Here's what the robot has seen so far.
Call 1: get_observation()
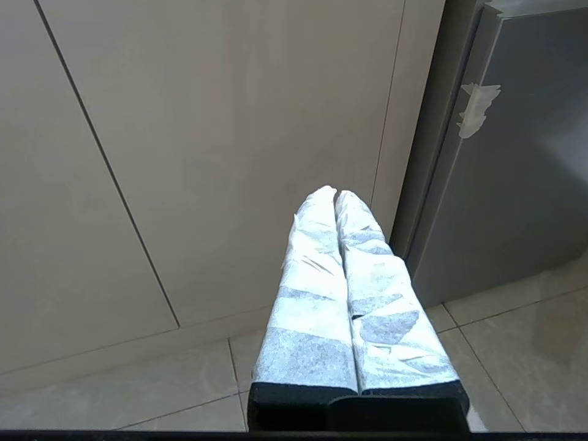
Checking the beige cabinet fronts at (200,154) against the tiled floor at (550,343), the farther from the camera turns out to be the tiled floor.
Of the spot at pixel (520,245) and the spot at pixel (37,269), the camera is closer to the spot at pixel (37,269).
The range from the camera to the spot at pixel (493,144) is 68.1 centimetres.
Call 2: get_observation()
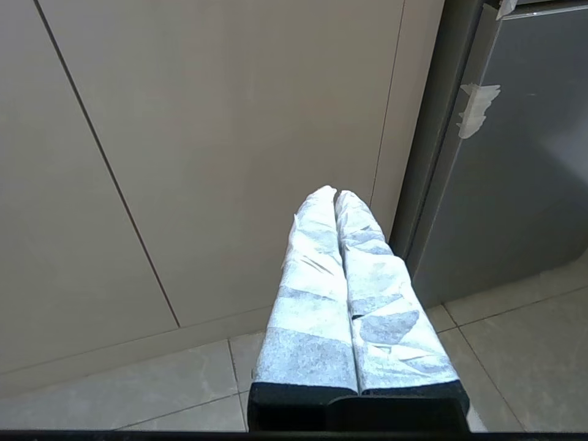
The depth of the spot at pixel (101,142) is 53.4 centimetres.
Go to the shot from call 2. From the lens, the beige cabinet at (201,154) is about 59.6 centimetres away.
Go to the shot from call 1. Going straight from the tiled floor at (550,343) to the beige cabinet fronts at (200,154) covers 103.7 centimetres.
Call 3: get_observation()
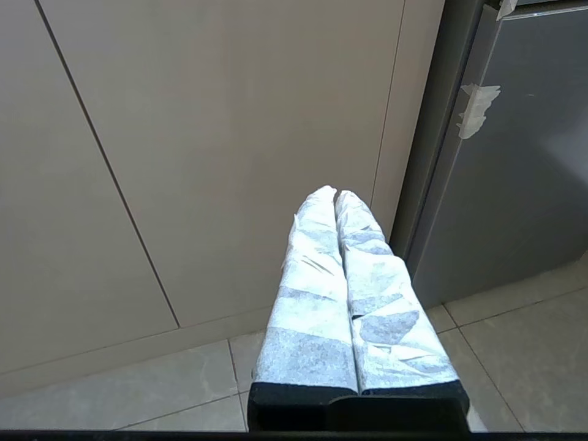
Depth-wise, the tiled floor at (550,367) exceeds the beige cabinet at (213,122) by 44.8 centimetres.
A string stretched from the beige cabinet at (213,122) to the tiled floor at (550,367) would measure 103.0 centimetres.
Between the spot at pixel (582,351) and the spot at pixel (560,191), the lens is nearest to the spot at pixel (560,191).
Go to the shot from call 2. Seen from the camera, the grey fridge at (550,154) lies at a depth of 72.2 centimetres.
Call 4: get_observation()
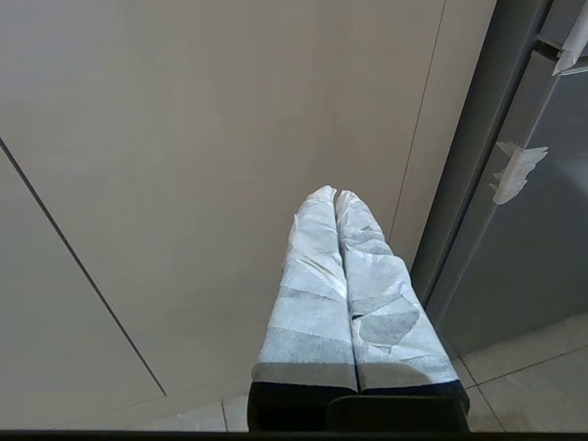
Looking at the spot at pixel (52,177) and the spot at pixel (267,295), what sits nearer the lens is the spot at pixel (52,177).
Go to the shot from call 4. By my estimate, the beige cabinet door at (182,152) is 41.5 centimetres from the camera.
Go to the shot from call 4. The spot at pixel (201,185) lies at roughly 45.3 centimetres from the camera.
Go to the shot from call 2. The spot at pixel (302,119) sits 59.7 centimetres from the camera.
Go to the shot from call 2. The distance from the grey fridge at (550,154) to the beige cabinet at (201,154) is 61.6 centimetres.
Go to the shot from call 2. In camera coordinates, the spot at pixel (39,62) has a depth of 44.6 centimetres.
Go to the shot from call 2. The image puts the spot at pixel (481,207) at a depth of 79.3 centimetres.
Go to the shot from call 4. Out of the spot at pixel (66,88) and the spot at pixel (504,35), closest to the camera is the spot at pixel (66,88).
